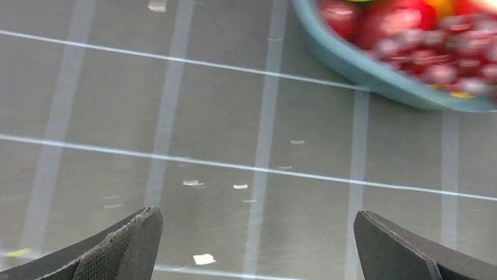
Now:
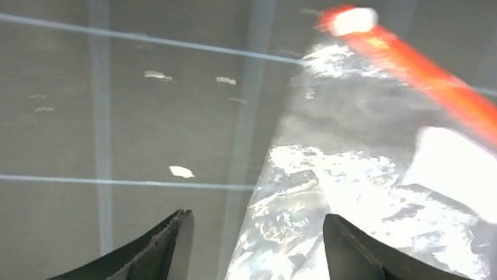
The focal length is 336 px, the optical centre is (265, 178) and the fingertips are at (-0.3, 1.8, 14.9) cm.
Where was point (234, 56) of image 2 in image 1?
[247, 170]
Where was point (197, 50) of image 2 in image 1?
[221, 167]
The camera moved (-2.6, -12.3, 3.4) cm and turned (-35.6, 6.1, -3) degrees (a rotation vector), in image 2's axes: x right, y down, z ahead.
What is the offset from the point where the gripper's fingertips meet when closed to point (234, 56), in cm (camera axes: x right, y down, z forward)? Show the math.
Same point in image 1: (247, 170)
Lens distortion: small
Corrected for the turn = (247, 170) rotated by (35.6, -6.1, 3) degrees = (207, -79)
Shift in y = -79 - 56 = -135 px
Pixels from centre = -79 - 178 = -257 px
Depth = (focal length · move down - pixels from centre · move ahead) / shift = (336 · (-12.3) - (-257) · 3.4) / (-135) = (-4132.8 - (-873.8)) / (-135) = -3259 / (-135) = 24.1 cm
Right of the camera = (x - centre x) · depth / focal length = (234 - 265) · 24.1 / 336 = -2.2 cm
Down from the camera = (y - centre y) · depth / focal length = (56 - 178) · 24.1 / 336 = -8.8 cm
Offset = (right, down, depth) - fingertips = (-2.2, -8.8, 24.1) - (-0.3, 1.8, 14.9) = (-1.9, -10.6, 9.2) cm
Would the fingertips close on that exact spot? no
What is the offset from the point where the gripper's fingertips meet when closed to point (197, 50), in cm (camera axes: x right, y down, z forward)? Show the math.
Same point in image 1: (221, 167)
Lens distortion: small
Corrected for the turn = (221, 167) rotated by (35.6, -6.1, 3) degrees = (173, -88)
Shift in y = -88 - 50 = -138 px
Pixels from centre = -88 - 178 = -266 px
Depth = (focal length · move down - pixels from centre · move ahead) / shift = (336 · (-12.3) - (-266) · 3.4) / (-138) = (-4132.8 - (-904.4)) / (-138) = -3228.4 / (-138) = 23.4 cm
Right of the camera = (x - centre x) · depth / focal length = (197 - 265) · 23.4 / 336 = -4.7 cm
Down from the camera = (y - centre y) · depth / focal length = (50 - 178) · 23.4 / 336 = -8.9 cm
Offset = (right, down, depth) - fingertips = (-4.7, -8.9, 23.4) - (-0.3, 1.8, 14.9) = (-4.4, -10.7, 8.5) cm
Would the fingertips close on that exact spot? no
